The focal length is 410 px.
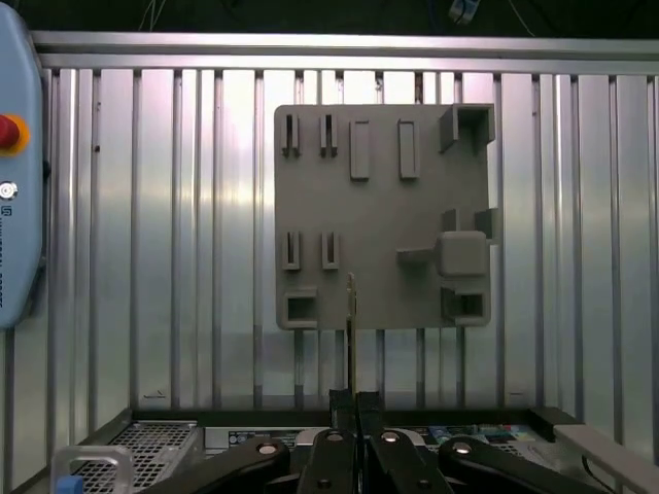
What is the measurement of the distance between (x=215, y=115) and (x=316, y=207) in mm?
136

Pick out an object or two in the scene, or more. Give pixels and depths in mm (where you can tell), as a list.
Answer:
- ram [350, 329]
- tray [381, 216]: 393 mm
- pendant [15, 175]: 359 mm

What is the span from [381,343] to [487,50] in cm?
31.2

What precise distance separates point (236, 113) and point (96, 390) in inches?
11.85

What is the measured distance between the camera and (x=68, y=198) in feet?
1.29

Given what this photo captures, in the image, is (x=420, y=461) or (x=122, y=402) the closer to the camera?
(x=420, y=461)

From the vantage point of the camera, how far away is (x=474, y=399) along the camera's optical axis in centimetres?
39.8

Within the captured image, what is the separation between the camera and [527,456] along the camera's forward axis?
0.32 metres

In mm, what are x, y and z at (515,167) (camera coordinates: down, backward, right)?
(-86, -407, 188)

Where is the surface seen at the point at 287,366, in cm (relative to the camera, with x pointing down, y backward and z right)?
(11.0, -39.6, -3.9)

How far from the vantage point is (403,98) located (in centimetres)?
40.4

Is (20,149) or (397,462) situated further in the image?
(20,149)

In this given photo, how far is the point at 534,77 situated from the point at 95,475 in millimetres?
517

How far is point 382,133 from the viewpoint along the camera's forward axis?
39.4 centimetres

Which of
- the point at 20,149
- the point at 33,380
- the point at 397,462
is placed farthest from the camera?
the point at 33,380

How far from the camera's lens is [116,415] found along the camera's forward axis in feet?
1.19

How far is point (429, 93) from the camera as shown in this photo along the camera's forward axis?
405 millimetres

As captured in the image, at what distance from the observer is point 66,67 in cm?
39.7
